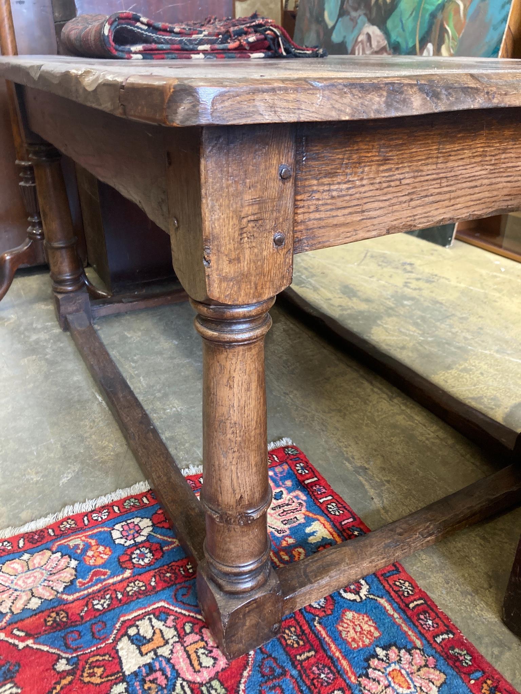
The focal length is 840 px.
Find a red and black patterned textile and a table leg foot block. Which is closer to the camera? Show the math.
Red and black patterned textile: at (178, 39), depth ≈ 156.0 cm
Table leg foot block: at (240, 613), depth ≈ 108.9 cm
Compare the depths: 108.9 < 156.0
Answer: table leg foot block
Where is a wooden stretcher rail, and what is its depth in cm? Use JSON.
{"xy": [142, 437], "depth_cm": 147.8}
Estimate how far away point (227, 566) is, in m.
1.10
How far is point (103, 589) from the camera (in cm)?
121.8
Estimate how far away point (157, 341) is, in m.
1.98
